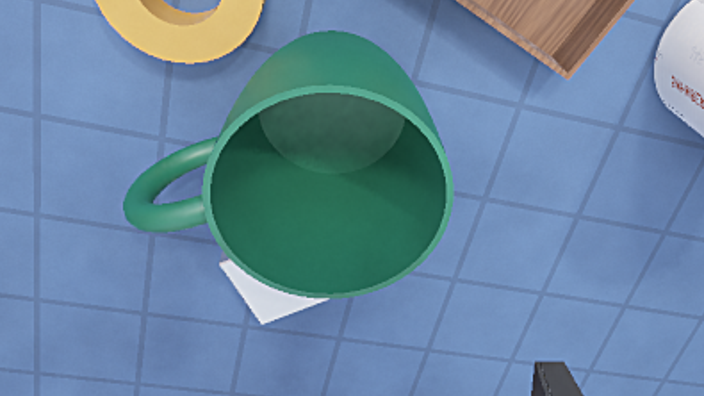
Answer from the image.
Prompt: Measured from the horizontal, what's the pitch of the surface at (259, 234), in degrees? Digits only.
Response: 89

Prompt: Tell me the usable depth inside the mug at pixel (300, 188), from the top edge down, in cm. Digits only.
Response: 8

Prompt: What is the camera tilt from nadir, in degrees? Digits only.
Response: 31

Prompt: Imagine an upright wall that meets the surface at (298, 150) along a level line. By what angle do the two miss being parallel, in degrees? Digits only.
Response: 90

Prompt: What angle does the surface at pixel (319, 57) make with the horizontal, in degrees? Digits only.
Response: 88

